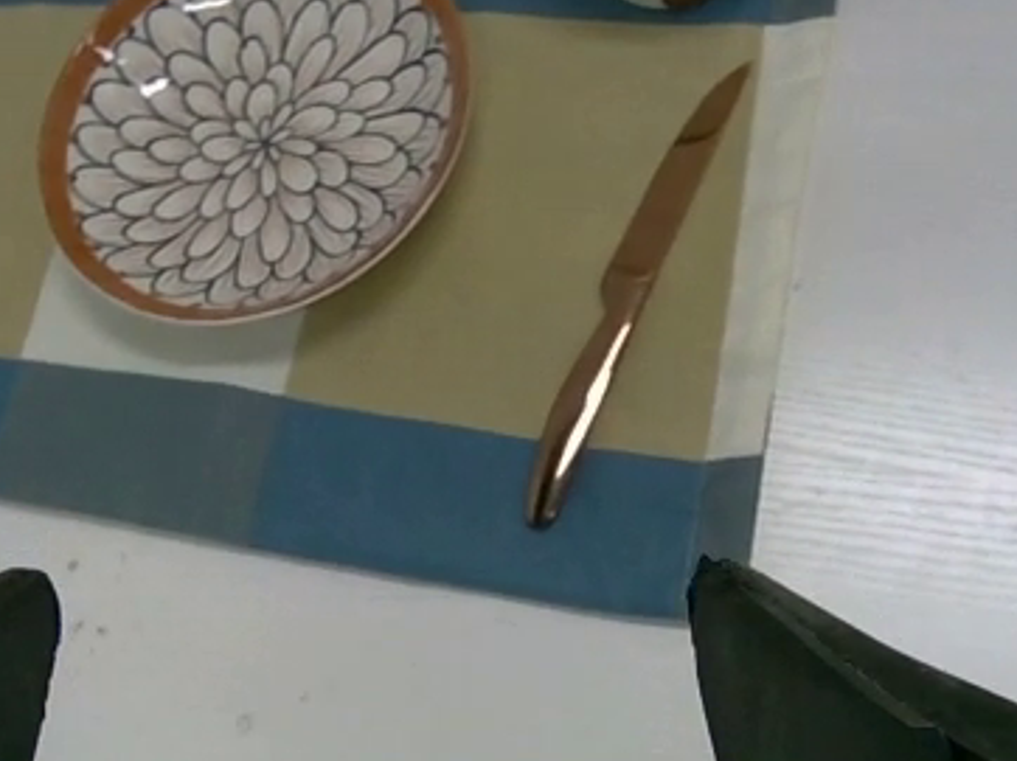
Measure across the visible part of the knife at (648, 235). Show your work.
Actual size ≈ 20.0 cm
Edges: (528, 514), (716, 81)
Apparent size = sqrt((716 - 528)^2 + (514 - 81)^2) = 472 px
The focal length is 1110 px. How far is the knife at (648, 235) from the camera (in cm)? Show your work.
Depth = focal length * actual size / apparent size = 1110 * 20.0 / 472 = 47.0 cm
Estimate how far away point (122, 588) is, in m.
0.475
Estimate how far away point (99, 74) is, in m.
0.528
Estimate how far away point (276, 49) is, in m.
0.527
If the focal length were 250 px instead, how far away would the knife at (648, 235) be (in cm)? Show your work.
Depth = focal length * actual size / apparent size = 250 * 20.0 / 472 = 10.6 cm
